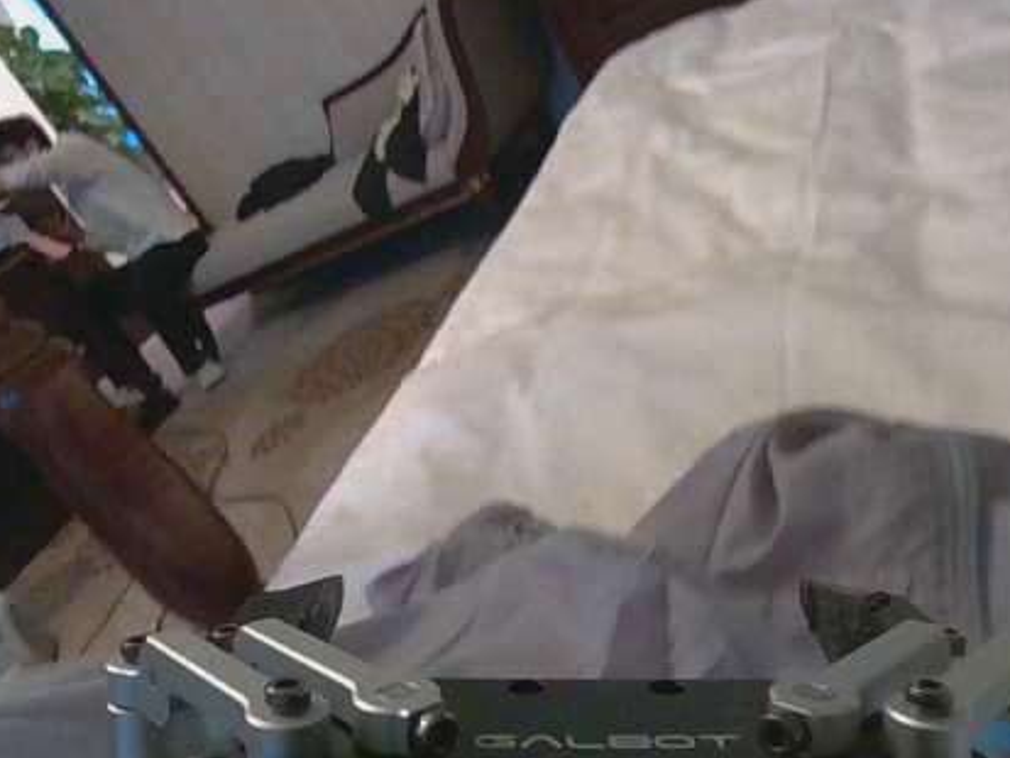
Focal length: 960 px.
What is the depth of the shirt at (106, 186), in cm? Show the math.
True span ~ 28.9 cm
Endpoints: (81, 221), (125, 160)
Apparent span = sqrt((125 - 81)**2 + (221 - 160)**2) = 75 px
Distance from the camera = focal length * true span / apparent span = 960 * 28.9 / 75 = 369.9 cm
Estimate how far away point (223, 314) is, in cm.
459.7
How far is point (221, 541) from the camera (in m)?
0.875
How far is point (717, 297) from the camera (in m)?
0.703
